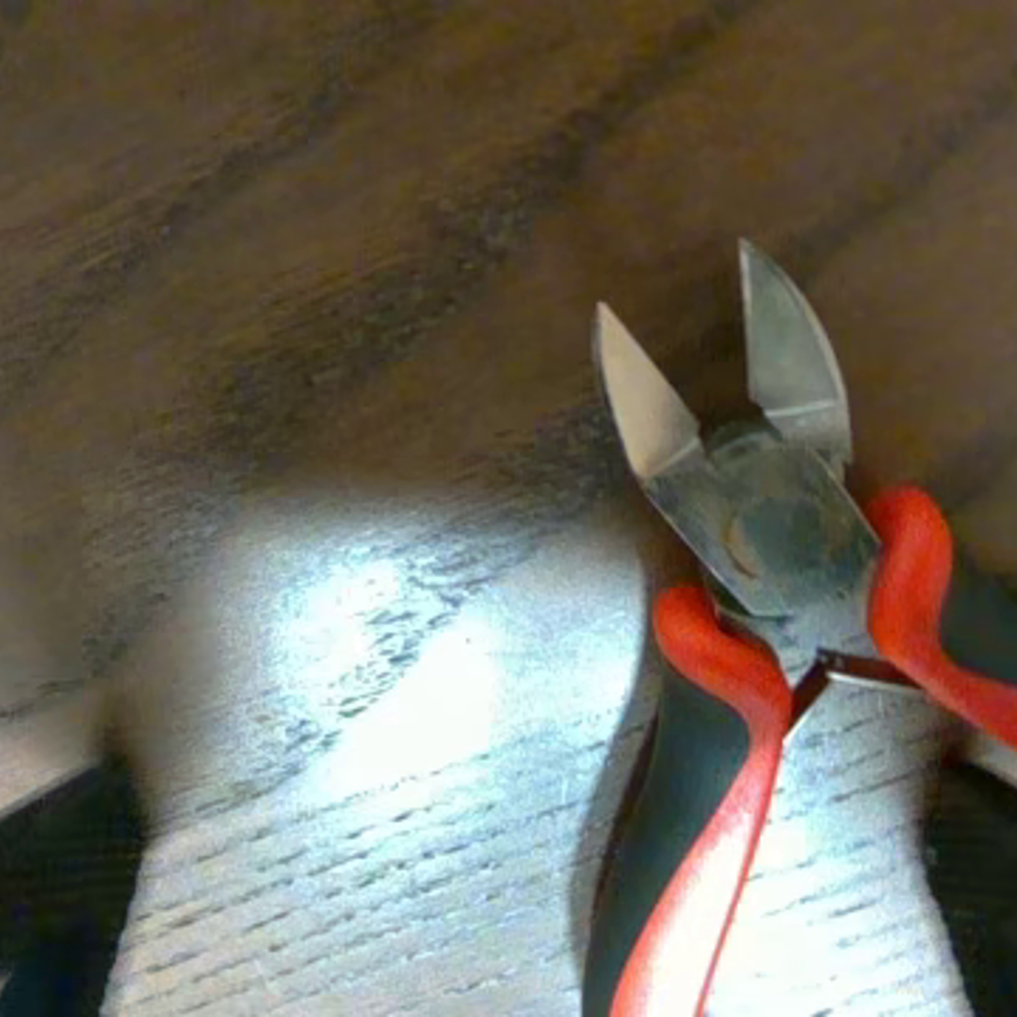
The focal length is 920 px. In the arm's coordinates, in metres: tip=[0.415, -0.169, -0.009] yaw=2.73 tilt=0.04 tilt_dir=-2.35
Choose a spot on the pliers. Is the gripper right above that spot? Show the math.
Pliers: pixel (837, 591)
Where the gripper would land: (523, 827)
Error right in the picture ≈ 0.025 m
Error up in the picture ≈ 0.035 m
Picture right, in the arm's axes = (cos(yaw), sin(yaw)) = (cos(2.73), sin(2.73)) = (-0.916, 0.400)
Picture up, in the arm's axes = (-sin(yaw), cos(yaw)) = (-0.400, -0.916)
Move = error right * picture right + error up * picture up = 0.025 * (-0.916, 0.400) + 0.035 * (-0.400, -0.916) = (-0.037, -0.022) m
Goal = tip + move = (0.415, -0.169) + (-0.037, -0.022) = (0.378, -0.191) m
Length of the move = sqrt((-0.037)^2 + (-0.022)^2) = 0.043 m
Lined up (within 0.02 m)? 0.043 >= 0.02, so no
